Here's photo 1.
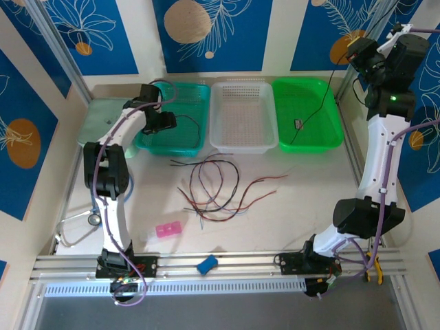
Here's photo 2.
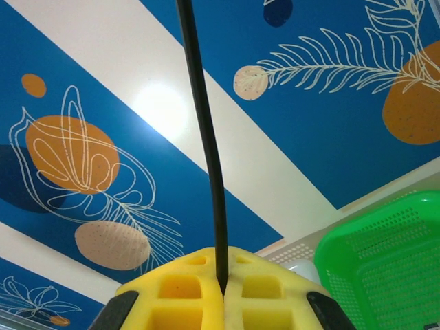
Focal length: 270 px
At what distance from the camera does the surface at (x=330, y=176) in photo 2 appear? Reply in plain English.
The camera is separated from the surface at (x=330, y=176) in photo 2 by 474 millimetres.
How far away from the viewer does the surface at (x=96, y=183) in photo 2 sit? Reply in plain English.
The camera sees the surface at (x=96, y=183) in photo 2 at a depth of 498 millimetres.
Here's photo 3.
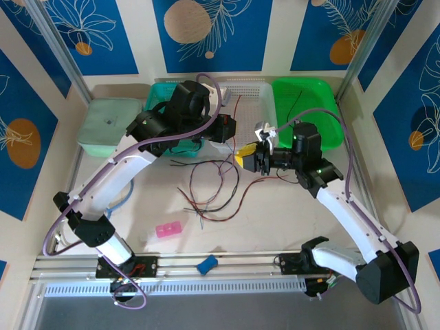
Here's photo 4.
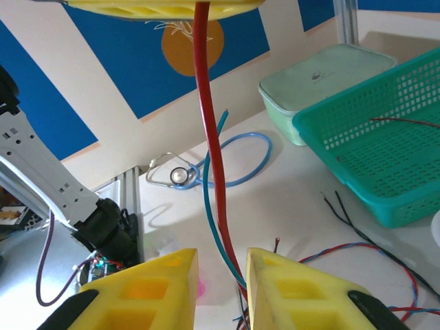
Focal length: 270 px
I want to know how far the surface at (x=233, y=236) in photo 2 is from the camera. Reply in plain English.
By my estimate, the surface at (x=233, y=236) in photo 2 is 572 millimetres from the camera.
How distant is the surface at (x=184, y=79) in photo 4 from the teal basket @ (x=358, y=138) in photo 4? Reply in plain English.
The real-world distance between the teal basket @ (x=358, y=138) in photo 4 and the surface at (x=184, y=79) in photo 4 is approximately 450 millimetres.
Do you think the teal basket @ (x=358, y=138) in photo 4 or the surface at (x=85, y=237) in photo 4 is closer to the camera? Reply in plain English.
Measured from the camera, the closer of the teal basket @ (x=358, y=138) in photo 4 and the surface at (x=85, y=237) in photo 4 is the surface at (x=85, y=237) in photo 4.
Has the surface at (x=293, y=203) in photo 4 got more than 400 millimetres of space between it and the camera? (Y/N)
Y.
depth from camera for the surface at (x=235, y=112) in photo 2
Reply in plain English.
Measured from the camera, the surface at (x=235, y=112) in photo 2 is 408 millimetres away.
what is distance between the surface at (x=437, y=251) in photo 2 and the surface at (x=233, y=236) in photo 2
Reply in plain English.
The surface at (x=437, y=251) in photo 2 and the surface at (x=233, y=236) in photo 2 sit about 363 millimetres from each other.
